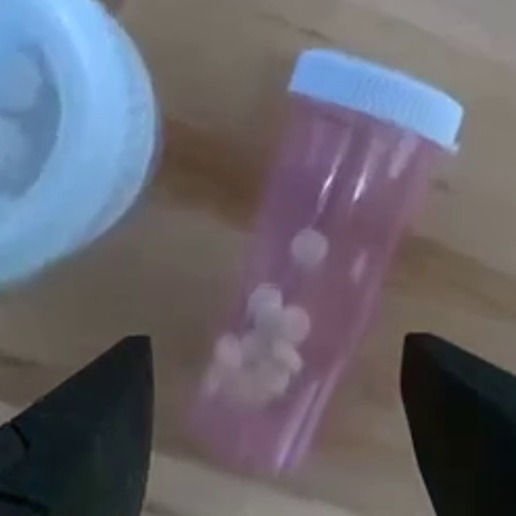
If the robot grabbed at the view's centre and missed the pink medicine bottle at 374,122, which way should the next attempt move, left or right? Right.
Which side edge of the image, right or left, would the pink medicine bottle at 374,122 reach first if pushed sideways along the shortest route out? Right.
